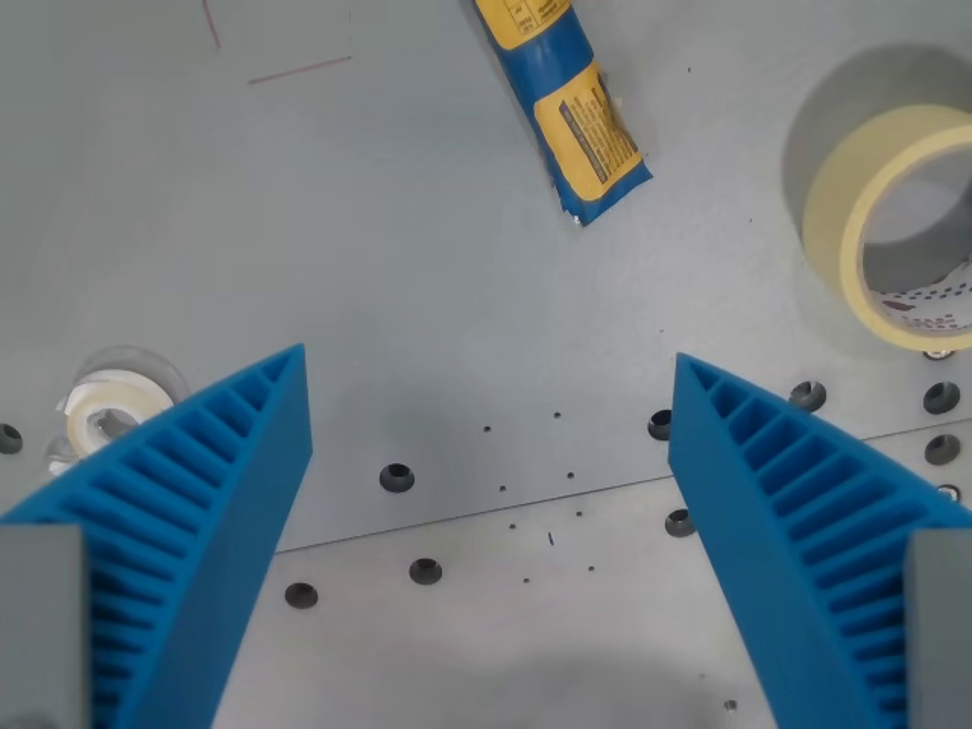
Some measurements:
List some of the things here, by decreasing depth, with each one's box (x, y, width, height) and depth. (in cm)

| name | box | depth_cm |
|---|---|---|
| clear tape roll | [64, 369, 109, 90] | 44.7 |
| beige masking tape roll | [803, 105, 169, 246] | 38.1 |
| blue yellow packet | [474, 0, 178, 225] | 35.8 |

